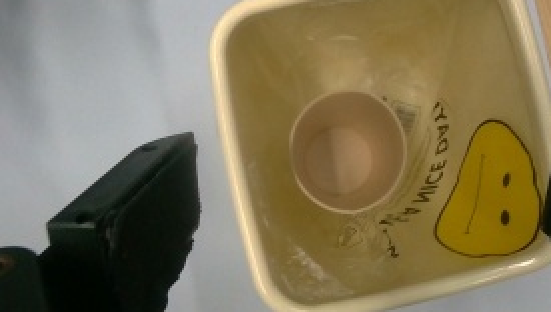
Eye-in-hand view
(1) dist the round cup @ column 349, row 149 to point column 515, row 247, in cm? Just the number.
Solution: 14.8
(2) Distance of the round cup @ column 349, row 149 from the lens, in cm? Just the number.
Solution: 33.5
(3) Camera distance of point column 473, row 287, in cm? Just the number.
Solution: 19.9
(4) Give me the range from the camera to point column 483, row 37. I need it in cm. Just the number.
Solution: 22.9
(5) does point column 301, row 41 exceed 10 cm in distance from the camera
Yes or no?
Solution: yes
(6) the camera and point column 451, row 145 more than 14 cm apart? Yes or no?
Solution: yes
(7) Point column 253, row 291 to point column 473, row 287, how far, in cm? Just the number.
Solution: 19.0
